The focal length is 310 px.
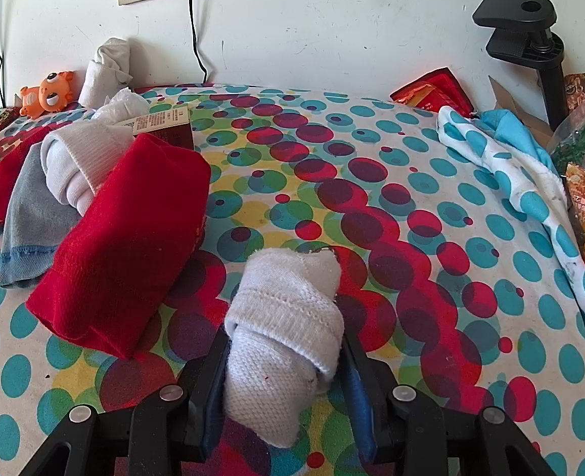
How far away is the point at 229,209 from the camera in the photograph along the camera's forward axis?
0.591ft

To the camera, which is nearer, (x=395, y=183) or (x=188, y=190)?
(x=188, y=190)

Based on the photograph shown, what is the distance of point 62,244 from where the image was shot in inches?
3.88

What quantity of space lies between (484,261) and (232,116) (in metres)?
0.232

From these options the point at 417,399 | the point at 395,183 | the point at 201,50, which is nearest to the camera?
the point at 417,399

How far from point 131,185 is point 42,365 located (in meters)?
0.102

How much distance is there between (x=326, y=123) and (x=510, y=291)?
19.5cm

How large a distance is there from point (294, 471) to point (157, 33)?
15.46 inches

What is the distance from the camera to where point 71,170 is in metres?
0.119

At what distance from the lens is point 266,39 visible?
0.275 meters

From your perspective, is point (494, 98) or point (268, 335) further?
point (494, 98)

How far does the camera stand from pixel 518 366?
4.55 inches

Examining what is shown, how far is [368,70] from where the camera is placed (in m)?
0.288

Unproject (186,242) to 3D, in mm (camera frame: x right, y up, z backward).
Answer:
(-46, -2, -132)

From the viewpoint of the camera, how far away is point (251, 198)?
0.615 ft

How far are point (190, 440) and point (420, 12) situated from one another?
0.354 m

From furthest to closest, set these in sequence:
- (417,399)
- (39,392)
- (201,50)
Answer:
(201,50)
(39,392)
(417,399)

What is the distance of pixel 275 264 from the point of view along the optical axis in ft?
0.347

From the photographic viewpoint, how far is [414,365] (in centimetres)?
12.0

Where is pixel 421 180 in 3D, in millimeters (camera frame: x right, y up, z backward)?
(94, 43, -209)

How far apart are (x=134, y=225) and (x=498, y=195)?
0.805 ft

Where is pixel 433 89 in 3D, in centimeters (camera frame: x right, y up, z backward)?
(14.6, 15.6, -27.3)
